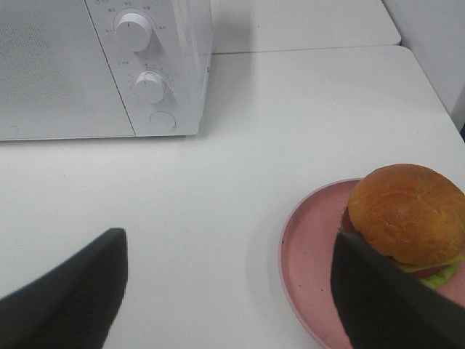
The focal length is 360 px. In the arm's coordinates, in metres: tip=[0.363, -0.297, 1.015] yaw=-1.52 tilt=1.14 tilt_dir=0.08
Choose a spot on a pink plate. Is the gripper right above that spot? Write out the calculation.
Pink plate: pixel (305, 254)
Spot straight below the gripper: below the image
Error right in the image ≈ 0.067 m
Error up in the image ≈ 0.137 m
Image right, in the arm's axes = (cos(yaw), sin(yaw)) = (cos(-1.52), sin(-1.52)) = (0.051, -0.999)
Image up, in the arm's axes = (-sin(yaw), cos(yaw)) = (0.999, 0.051)
Move = error right × image right + error up × image up = 0.067 × (0.051, -0.999) + 0.137 × (0.999, 0.051) = (0.140, -0.060) m
Goal = tip + move = (0.363, -0.297) + (0.140, -0.060) = (0.503, -0.357) m
Length of the move = √(0.140² + (-0.060)²) = 0.152 m
Lined up (within 0.02 m)? 0.152 ≥ 0.02, so no
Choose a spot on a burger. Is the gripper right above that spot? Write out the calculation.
Burger: pixel (403, 214)
Spot straight below the gripper: below the image
Error right in the image ≈ 0.131 m
Error up in the image ≈ 0.110 m
Image right, in the arm's axes = (cos(yaw), sin(yaw)) = (cos(-1.52), sin(-1.52)) = (0.051, -0.999)
Image up, in the arm's axes = (-sin(yaw), cos(yaw)) = (0.999, 0.051)
Move = error right × image right + error up × image up = 0.131 × (0.051, -0.999) + 0.110 × (0.999, 0.051) = (0.117, -0.125) m
Goal = tip + move = (0.363, -0.297) + (0.117, -0.125) = (0.480, -0.422) m
Length of the move = √(0.117² + (-0.125)²) = 0.171 m
Lined up (within 0.02 m)? 0.171 ≥ 0.02, so no
